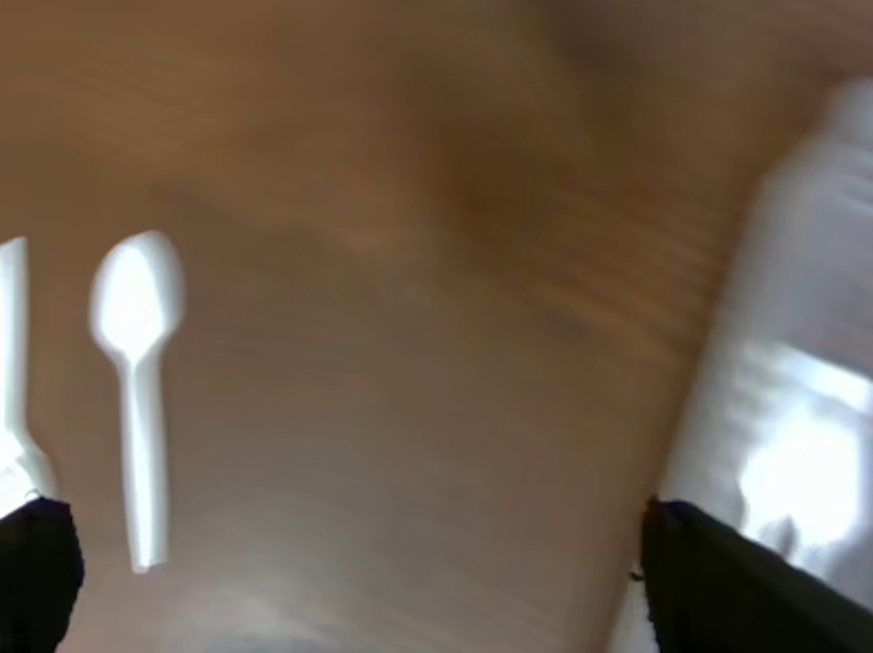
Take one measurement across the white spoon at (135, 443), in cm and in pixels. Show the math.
True size ≈ 17.1 cm
Edges: (135, 235), (135, 570)
Size in pixels = 570 - 235 = 335 px
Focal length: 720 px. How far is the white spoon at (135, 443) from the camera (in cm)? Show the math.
Distance = focal length * true size / size in pixels = 720 * 17.1 / 335 = 36.8 cm
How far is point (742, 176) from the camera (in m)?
0.367
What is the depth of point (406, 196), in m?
0.376
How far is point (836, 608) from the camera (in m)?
0.065
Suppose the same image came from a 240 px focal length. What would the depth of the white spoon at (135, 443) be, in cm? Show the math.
Distance = focal length * true size / size in pixels = 240 * 17.1 / 335 = 12.3 cm
